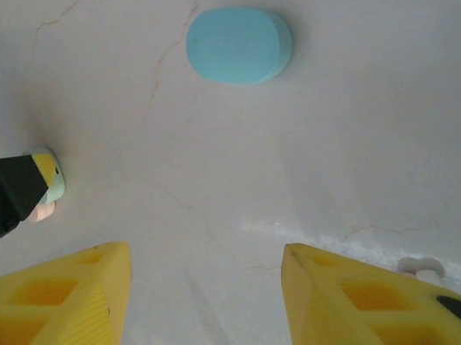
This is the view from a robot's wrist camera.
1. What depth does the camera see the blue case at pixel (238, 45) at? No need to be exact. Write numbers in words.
Eighteen centimetres.
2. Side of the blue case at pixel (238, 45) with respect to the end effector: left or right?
Right.
